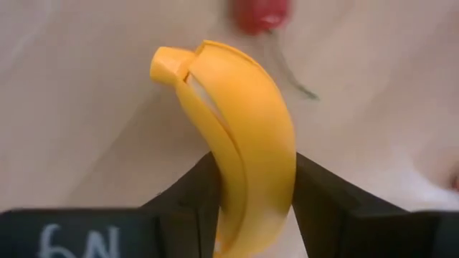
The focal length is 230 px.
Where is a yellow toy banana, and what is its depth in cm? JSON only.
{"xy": [228, 94], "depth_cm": 7.1}
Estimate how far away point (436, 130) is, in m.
0.157
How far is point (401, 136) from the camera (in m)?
0.151
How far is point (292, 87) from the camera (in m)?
0.121
